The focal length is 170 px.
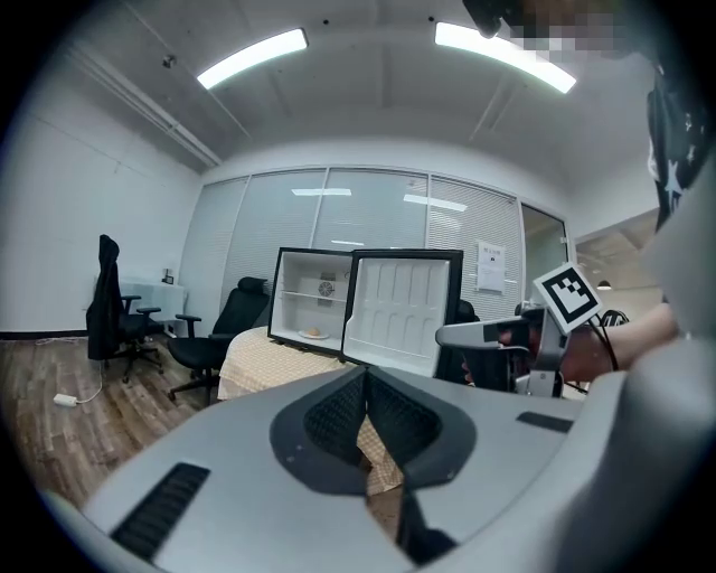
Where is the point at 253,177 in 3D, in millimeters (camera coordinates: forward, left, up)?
(1777, 1414, 1433)

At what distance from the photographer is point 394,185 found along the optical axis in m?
1.566

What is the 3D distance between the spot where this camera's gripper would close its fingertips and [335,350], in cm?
65.5

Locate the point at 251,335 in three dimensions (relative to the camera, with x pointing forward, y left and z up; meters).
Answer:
(0.811, 0.600, -0.269)

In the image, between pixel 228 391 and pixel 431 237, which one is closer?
pixel 228 391

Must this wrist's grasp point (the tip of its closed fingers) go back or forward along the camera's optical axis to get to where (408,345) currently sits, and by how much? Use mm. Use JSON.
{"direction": "forward", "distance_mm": 434}

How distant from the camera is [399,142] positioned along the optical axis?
1.596m

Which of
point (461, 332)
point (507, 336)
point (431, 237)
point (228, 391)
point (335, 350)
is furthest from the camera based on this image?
point (431, 237)

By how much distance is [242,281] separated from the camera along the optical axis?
4.883 ft

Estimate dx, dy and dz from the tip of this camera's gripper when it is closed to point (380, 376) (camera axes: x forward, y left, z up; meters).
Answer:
(-0.018, -0.004, 0.000)

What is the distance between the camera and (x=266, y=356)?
0.608 metres

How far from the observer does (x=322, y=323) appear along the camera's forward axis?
941 millimetres

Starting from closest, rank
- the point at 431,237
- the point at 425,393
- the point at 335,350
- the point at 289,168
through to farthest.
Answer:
the point at 425,393 < the point at 335,350 < the point at 431,237 < the point at 289,168

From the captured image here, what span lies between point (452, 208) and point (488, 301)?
3.196 feet

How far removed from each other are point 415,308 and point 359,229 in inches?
47.02

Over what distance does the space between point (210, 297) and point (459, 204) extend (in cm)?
302.6

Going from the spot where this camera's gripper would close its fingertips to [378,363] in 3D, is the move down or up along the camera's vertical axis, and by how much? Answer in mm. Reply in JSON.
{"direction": "down", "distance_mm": 214}

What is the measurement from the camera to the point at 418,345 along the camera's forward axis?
0.526 metres

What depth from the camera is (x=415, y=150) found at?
1569mm

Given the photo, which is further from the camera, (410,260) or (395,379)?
(410,260)

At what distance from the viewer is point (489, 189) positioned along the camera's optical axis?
1.454 meters

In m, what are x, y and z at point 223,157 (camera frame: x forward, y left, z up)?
(1.886, 2.241, 2.102)

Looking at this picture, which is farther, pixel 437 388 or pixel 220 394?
pixel 220 394

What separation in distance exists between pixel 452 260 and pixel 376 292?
288 mm

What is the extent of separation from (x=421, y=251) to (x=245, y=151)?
2.987 metres

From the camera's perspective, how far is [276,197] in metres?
1.696

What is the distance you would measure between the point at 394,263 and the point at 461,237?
126.1cm
